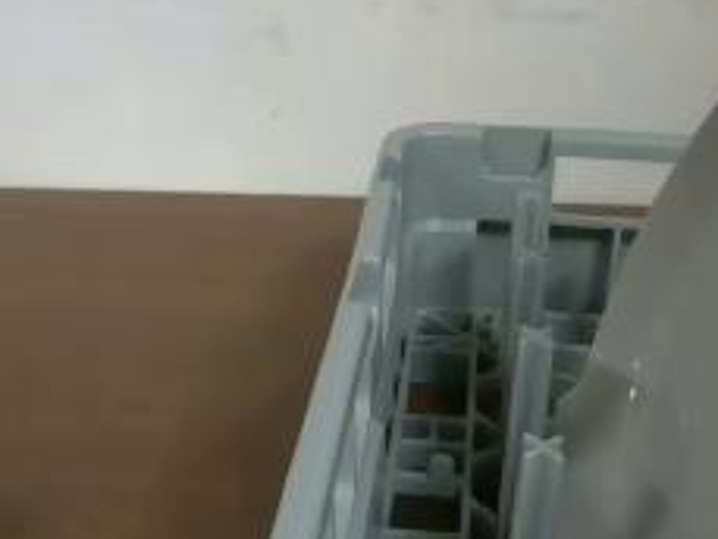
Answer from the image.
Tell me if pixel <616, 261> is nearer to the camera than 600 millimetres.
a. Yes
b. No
a. Yes
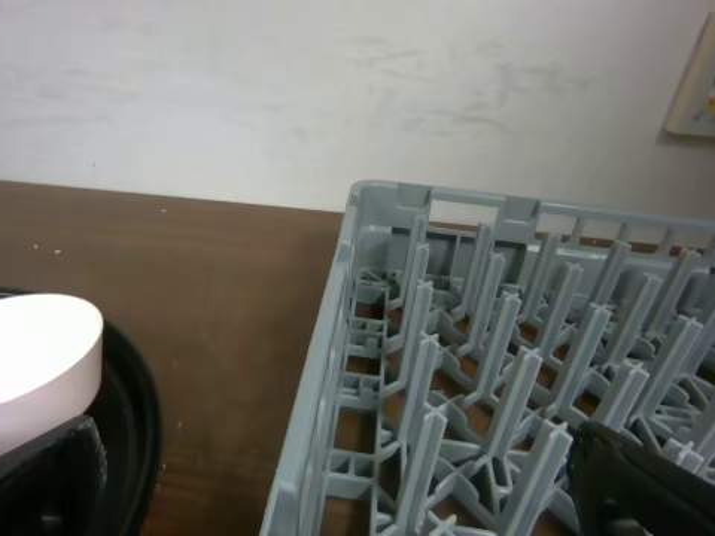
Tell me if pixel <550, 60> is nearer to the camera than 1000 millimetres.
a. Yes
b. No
a. Yes
